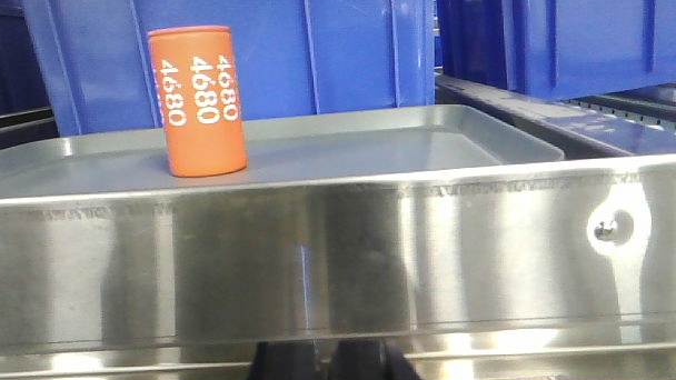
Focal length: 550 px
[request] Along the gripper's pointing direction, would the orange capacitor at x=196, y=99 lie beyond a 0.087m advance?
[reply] Yes.
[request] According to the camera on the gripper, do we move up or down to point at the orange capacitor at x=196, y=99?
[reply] Up.
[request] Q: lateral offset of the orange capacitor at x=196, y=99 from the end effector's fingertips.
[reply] 0.068m to the left.
